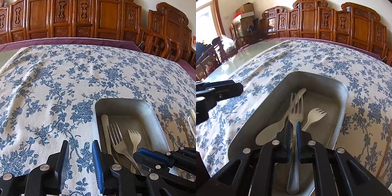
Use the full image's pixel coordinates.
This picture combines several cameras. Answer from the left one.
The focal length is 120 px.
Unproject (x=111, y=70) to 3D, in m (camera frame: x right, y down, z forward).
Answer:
(0.048, -0.098, 0.437)

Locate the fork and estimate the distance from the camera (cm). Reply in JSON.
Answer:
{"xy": [116, 137], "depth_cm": 22.6}

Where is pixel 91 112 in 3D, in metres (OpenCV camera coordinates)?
(-0.015, 0.034, 0.278)

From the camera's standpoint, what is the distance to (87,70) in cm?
41.5

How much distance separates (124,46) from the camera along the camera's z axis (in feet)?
3.442

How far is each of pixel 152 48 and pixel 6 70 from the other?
1.051 meters

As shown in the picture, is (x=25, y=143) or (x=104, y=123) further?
(x=104, y=123)

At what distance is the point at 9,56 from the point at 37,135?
509 mm

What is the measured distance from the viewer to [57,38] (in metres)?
1.057

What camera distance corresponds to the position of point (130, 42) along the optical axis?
1.180 meters

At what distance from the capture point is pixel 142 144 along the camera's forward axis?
23.3 cm

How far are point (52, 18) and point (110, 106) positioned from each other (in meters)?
1.223

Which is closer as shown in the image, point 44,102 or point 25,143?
point 25,143

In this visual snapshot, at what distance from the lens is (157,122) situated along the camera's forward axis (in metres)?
0.216

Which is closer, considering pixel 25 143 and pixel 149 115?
pixel 25 143

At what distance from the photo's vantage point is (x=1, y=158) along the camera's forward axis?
15.7cm

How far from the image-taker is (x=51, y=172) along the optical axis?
0.069 meters

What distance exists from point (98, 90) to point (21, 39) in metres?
1.250
